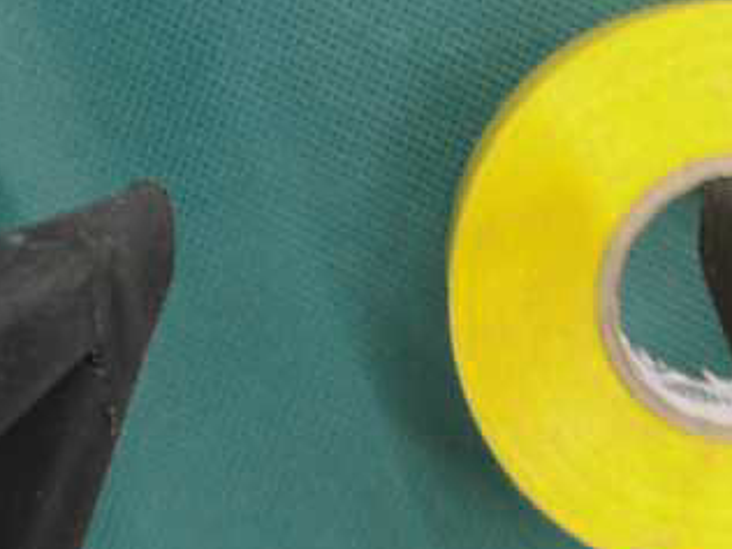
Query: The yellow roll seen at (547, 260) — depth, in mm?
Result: Depth: 185 mm.
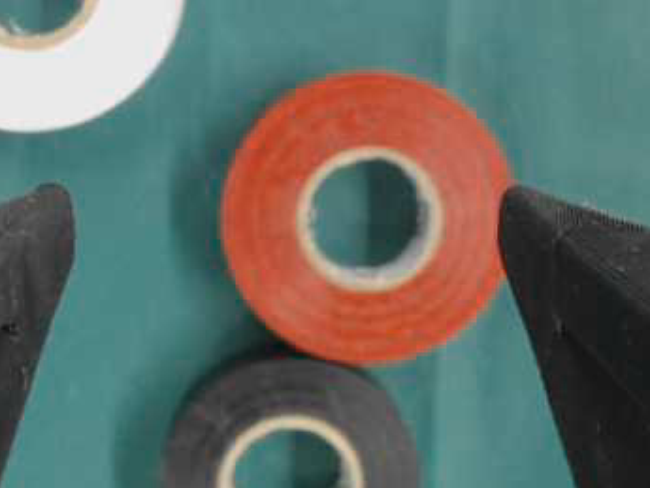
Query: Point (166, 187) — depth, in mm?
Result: Depth: 318 mm.
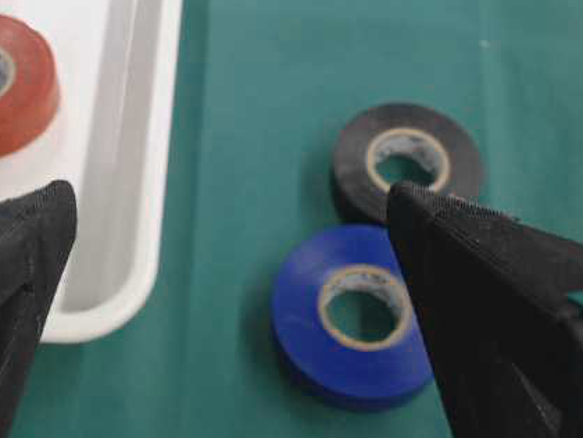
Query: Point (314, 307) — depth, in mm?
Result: Depth: 362 mm.
